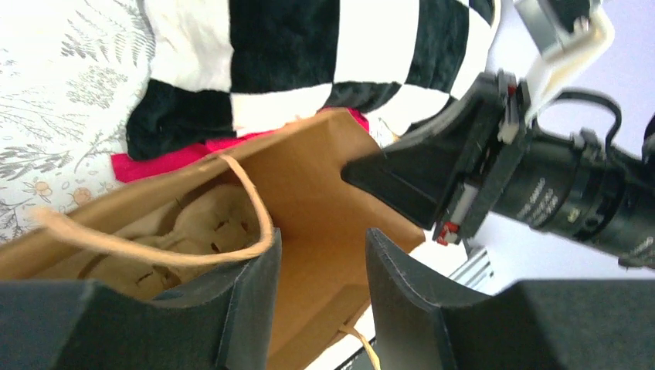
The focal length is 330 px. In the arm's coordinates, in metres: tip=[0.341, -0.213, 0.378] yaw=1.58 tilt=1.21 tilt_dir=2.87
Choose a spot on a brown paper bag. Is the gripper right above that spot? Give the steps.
Brown paper bag: at (324, 212)
Where the gripper would land: (163, 255)
Offset right in the picture ≈ 0.086 m
Offset up in the picture ≈ 0.034 m
Picture right, in the arm's axes = (cos(yaw), sin(yaw)) = (cos(1.58), sin(1.58)) = (-0.009, 1.000)
Picture up, in the arm's axes = (-sin(yaw), cos(yaw)) = (-1.000, -0.009)
Move = offset right × picture right + offset up × picture up = 0.086 × (-0.009, 1.000) + 0.034 × (-1.000, -0.009) = (-0.035, 0.086) m
Target = tip + move = (0.341, -0.213) + (-0.035, 0.086) = (0.306, -0.127) m
Distance to move = √((-0.035)² + 0.086²) = 0.093 m
Lined up (within 0.02 m)? 0.093 ≥ 0.02, so no
